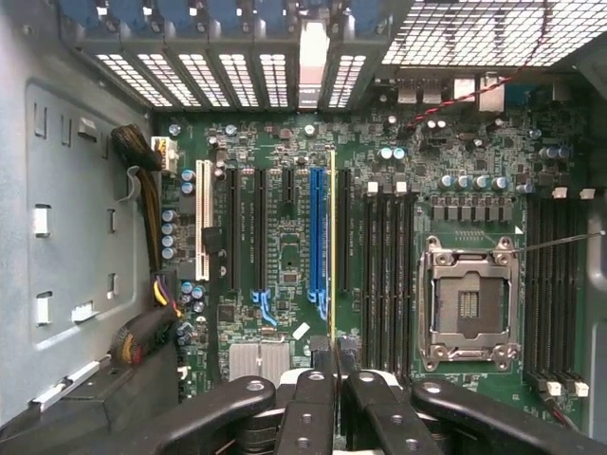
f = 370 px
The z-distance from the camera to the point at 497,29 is 19.8 cm.
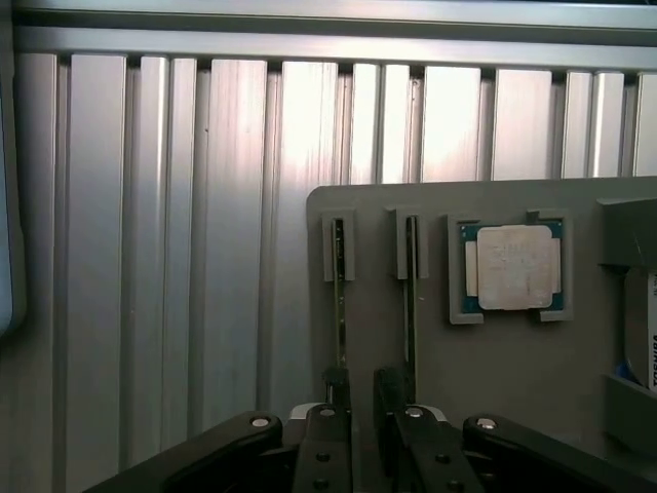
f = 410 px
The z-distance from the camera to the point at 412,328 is 19.9 cm.
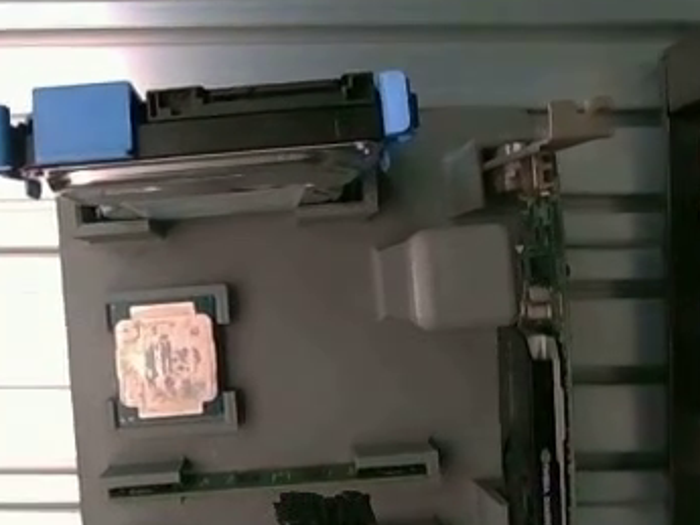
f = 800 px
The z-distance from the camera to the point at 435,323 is 22.9 cm.
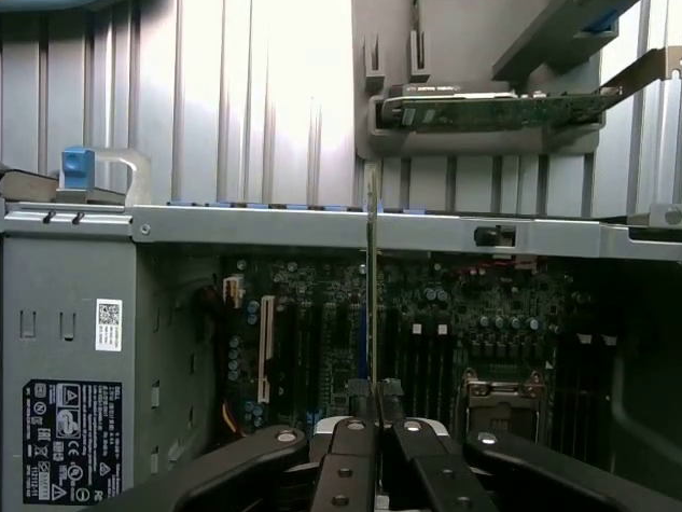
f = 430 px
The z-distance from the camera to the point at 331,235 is 19.9 cm.
